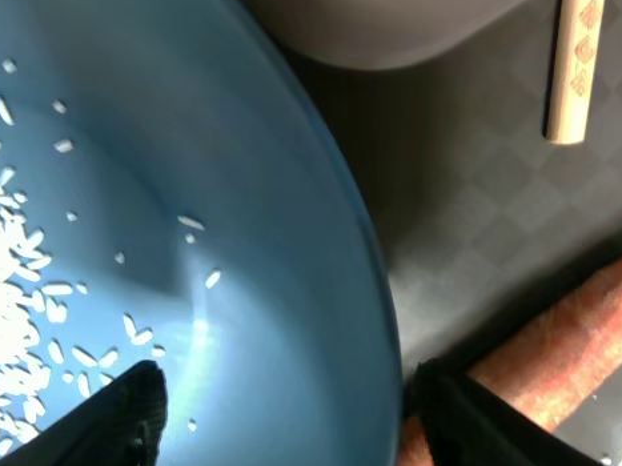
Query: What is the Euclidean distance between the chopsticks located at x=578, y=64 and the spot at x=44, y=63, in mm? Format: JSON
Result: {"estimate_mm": 120}
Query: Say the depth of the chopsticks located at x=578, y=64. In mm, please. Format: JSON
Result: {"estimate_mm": 102}
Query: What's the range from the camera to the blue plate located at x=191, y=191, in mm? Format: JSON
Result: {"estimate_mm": 101}
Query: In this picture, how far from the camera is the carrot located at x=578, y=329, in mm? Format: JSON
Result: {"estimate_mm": 111}
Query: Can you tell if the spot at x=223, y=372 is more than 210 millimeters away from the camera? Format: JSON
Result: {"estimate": false}
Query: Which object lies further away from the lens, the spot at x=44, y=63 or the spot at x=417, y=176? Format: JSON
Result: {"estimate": "spot at x=417, y=176"}
